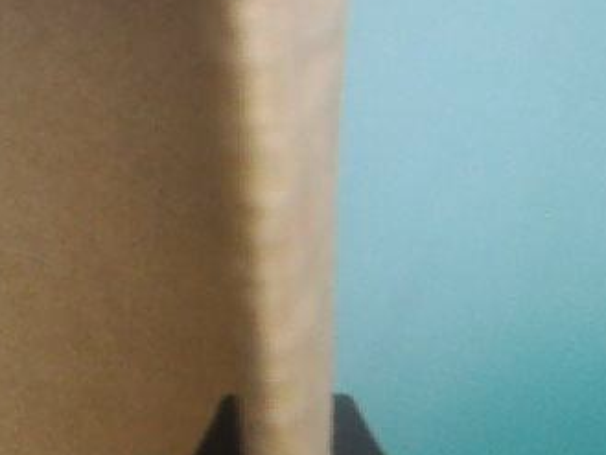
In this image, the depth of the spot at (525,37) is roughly 28 cm.
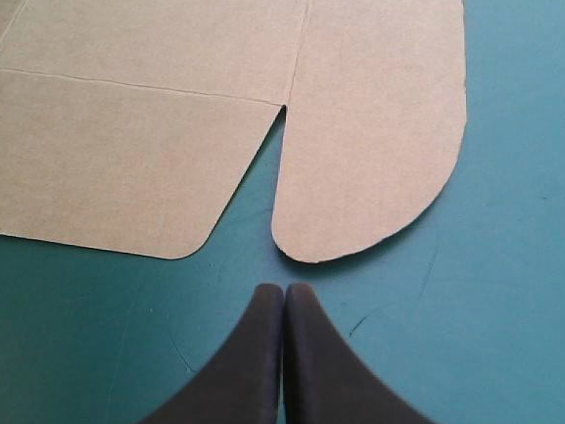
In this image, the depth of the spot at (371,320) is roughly 20 cm.
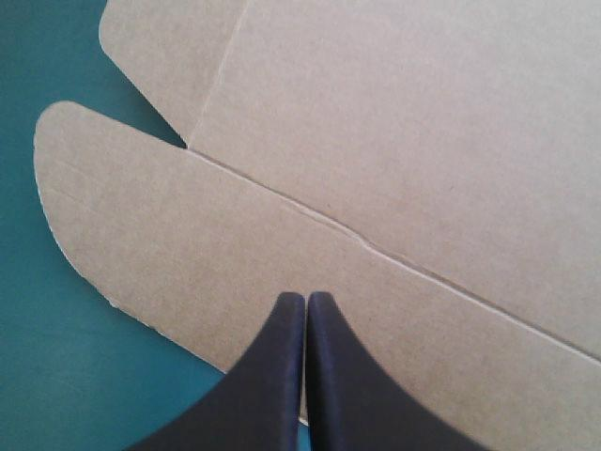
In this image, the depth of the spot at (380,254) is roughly 22 cm.
